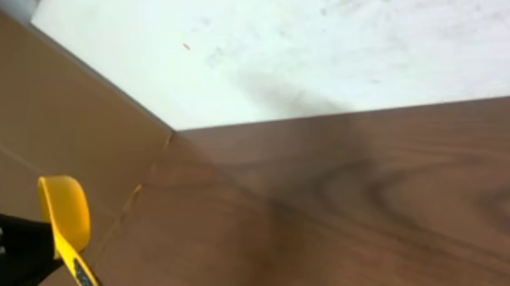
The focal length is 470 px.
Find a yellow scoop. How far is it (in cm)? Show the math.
Pixel: (64, 204)
Endpoints: (55, 245), (90, 238)
Size in the image = √((90 - 55)² + (245 - 238)²) = 36 px
Physical size ≈ 2.4 cm
Distance from the camera = focal length × physical size / size in the image = 470 × 2.4 / 36 = 31.3 cm
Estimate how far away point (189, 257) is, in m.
0.66
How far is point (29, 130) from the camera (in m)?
0.86
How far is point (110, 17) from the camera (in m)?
0.66
